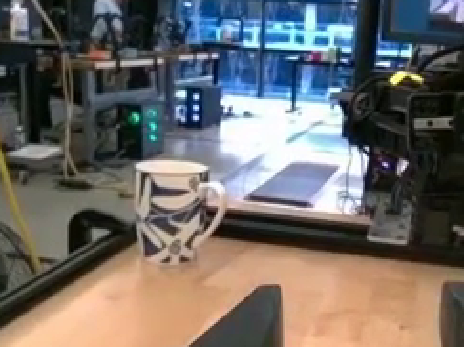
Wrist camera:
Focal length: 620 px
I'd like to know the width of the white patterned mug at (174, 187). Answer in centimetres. That'd be about 9.5 centimetres.
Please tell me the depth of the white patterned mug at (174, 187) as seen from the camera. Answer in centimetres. Around 65.8 centimetres.
